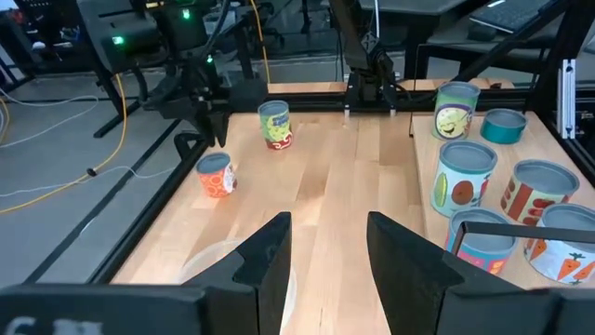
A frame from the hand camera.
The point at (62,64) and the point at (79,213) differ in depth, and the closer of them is the point at (79,213).
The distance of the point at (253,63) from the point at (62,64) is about 246 centimetres.
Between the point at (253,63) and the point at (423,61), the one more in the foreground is the point at (423,61).
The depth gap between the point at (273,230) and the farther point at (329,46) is 338 centimetres.
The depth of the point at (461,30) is 89 centimetres.
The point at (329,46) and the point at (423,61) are 278 centimetres apart.
